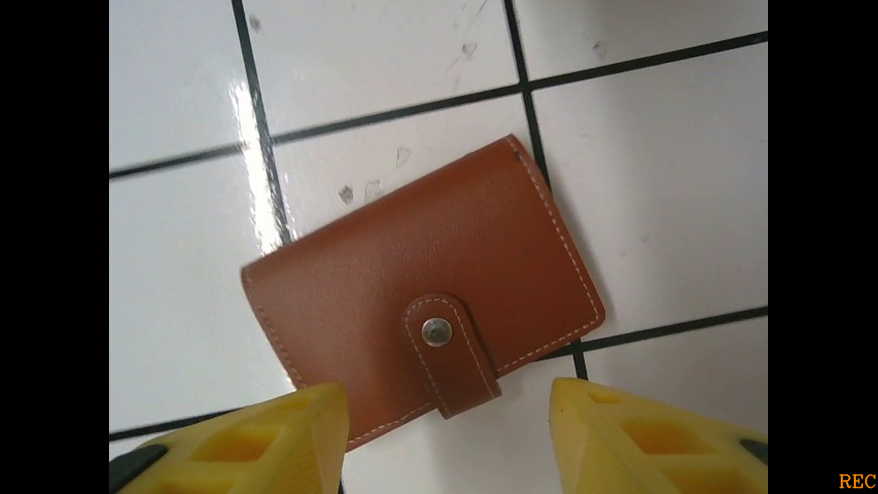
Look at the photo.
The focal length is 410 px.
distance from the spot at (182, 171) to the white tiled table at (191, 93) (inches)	1.2
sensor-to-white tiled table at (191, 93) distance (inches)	6.1
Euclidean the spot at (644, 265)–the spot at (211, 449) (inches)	5.7
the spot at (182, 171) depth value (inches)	6.1
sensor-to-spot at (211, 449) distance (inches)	2.6
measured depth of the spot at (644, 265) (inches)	6.0
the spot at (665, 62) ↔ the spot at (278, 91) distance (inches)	5.7
